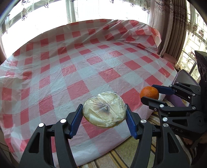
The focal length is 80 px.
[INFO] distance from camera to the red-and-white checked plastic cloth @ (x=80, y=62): 0.32 m
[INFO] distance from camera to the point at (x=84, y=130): 0.15 m
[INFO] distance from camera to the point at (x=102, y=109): 0.11 m
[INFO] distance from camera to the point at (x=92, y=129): 0.15 m
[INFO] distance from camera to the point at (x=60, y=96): 0.21 m
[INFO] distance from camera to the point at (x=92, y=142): 0.13 m
